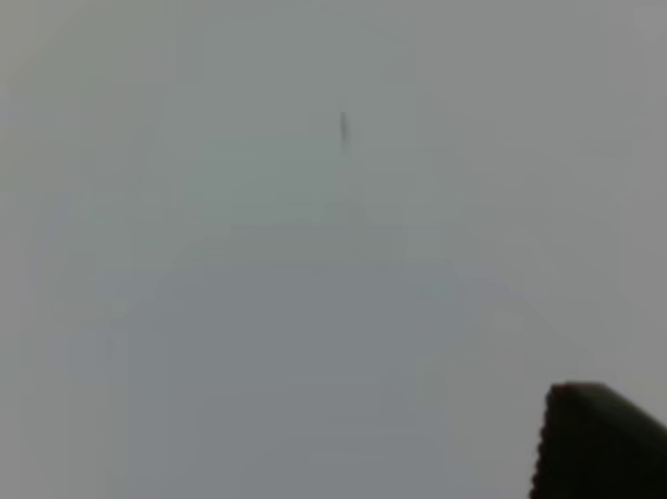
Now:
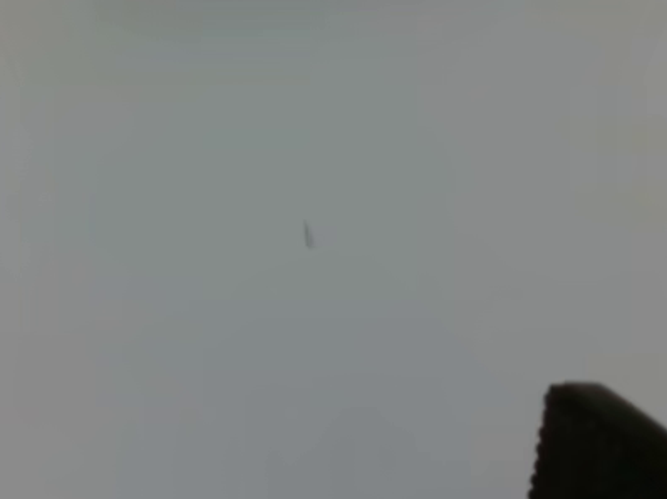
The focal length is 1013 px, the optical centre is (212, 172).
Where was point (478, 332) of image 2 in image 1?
[519, 246]
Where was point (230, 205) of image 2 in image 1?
[267, 85]
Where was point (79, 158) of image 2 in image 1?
[108, 18]
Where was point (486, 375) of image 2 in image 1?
[523, 292]
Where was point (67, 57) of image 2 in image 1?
out of view
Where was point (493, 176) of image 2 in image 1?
[552, 80]
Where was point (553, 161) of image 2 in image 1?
[619, 69]
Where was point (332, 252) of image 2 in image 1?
[373, 146]
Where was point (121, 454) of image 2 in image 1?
[136, 339]
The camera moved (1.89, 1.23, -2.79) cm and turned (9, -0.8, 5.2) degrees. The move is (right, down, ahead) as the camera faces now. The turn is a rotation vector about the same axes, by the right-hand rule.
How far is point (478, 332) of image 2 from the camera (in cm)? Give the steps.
Match in image 1: (519, 246)
Lens distortion: small
Without the rotation = (519, 246) rotated by (-9, 0.8, -5.2) degrees = (554, 380)
Shift in x = 554 − 478 = 76 px
Pixels from centre = 554 − 212 = 342 px
Depth = (focal length × move right − pixels from centre × move ahead) / shift = (1013 × 1.89 − 342 × (-2.79)) / 76 = (1914.57 − (-954.18)) / 76 = 2868.75 / 76 = 37.7 cm
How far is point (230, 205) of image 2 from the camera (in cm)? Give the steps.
Match in image 1: (267, 85)
Lens distortion: small
Without the rotation = (267, 85) rotated by (-9, 0.8, -5.2) degrees = (280, 239)
Shift in x = 280 − 230 = 50 px
Pixels from centre = 280 − 212 = 68 px
Depth = (focal length × move right − pixels from centre × move ahead) / shift = (1013 × 1.89 − 68 × (-2.79)) / 50 = (1914.57 − (-189.72)) / 50 = 2104.29 / 50 = 42.1 cm
